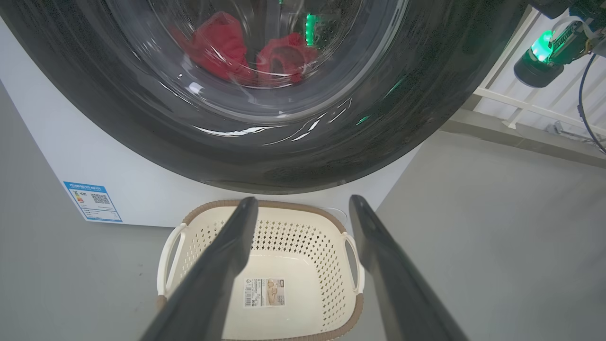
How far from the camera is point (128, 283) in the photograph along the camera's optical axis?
379 millimetres

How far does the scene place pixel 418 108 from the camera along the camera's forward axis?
29.5cm

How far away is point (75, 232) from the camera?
15.96 inches

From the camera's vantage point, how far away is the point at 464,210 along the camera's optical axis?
83.5cm

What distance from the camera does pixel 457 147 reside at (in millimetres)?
1222

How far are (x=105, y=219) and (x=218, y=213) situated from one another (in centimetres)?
22.0

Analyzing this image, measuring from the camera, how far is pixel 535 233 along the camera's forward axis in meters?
0.868

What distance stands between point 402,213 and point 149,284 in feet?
2.188

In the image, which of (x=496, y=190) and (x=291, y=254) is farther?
(x=496, y=190)

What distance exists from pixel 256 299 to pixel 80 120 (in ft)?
1.261

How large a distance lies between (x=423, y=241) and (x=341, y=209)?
1.156 ft

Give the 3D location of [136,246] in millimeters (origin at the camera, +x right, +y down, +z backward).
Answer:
(-310, 121, -424)

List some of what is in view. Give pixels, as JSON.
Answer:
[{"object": "clothes", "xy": [222, 45]}]

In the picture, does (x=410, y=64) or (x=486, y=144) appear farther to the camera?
(x=486, y=144)

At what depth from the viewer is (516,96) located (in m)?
1.254

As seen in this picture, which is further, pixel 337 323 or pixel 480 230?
pixel 480 230

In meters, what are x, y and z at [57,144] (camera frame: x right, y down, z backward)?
(-0.348, -0.054, -0.313)

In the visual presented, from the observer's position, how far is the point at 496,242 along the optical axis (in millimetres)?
764
